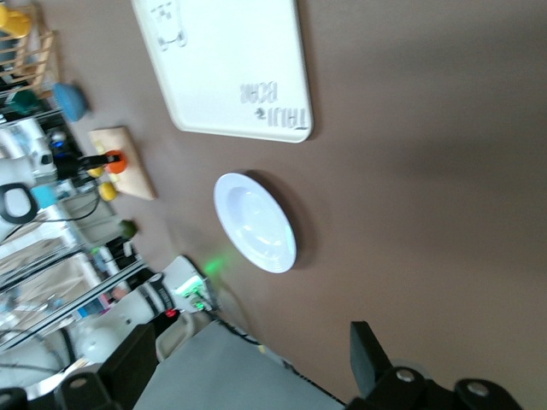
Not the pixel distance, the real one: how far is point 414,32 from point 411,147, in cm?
11.8 cm
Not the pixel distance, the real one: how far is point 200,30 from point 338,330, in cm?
60.8 cm
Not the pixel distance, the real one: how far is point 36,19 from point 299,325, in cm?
118.4 cm
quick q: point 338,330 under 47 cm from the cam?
no
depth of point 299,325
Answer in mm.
779 mm
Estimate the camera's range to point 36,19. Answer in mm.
1005 mm
